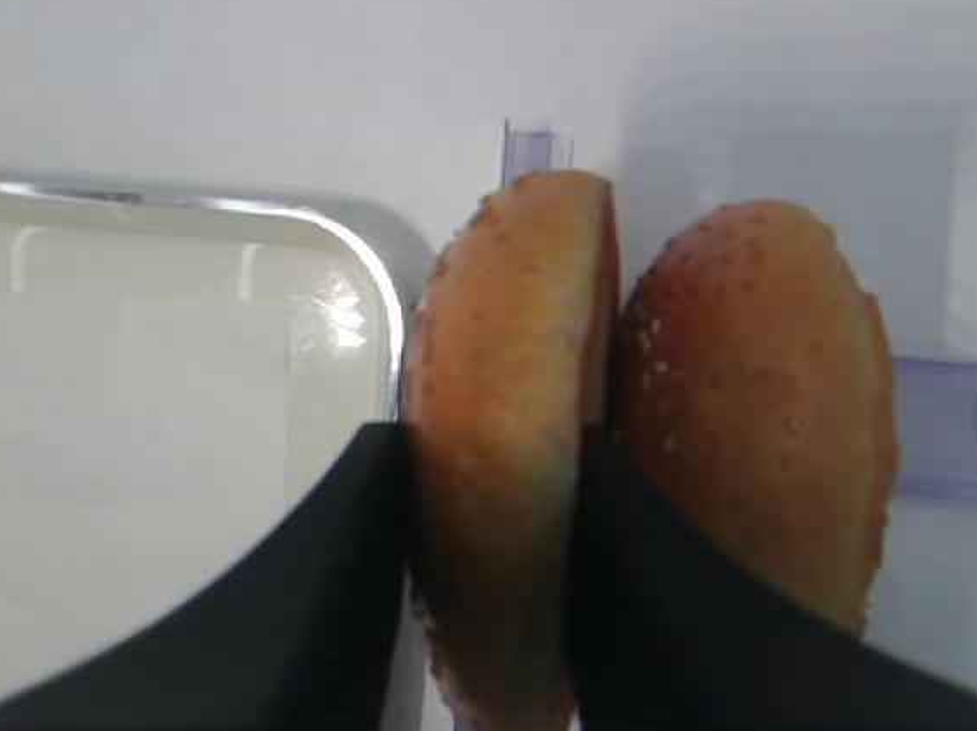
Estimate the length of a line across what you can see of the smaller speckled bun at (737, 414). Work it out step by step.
Real size ≈ 4.0 cm
Edge pixels: (617, 408), (897, 423)
Apparent size = sqrt((897 - 617)^2 + (423 - 408)^2) = 280 px
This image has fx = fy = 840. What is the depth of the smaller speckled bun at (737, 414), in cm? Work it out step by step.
Depth = focal length * real size / apparent size = 840 * 4.0 / 280 = 12.0 cm
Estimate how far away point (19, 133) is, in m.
0.223
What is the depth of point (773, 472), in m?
0.116
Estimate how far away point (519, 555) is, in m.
0.106
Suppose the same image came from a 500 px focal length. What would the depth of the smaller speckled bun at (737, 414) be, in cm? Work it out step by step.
Depth = focal length * real size / apparent size = 500 * 4.0 / 280 = 7.1 cm
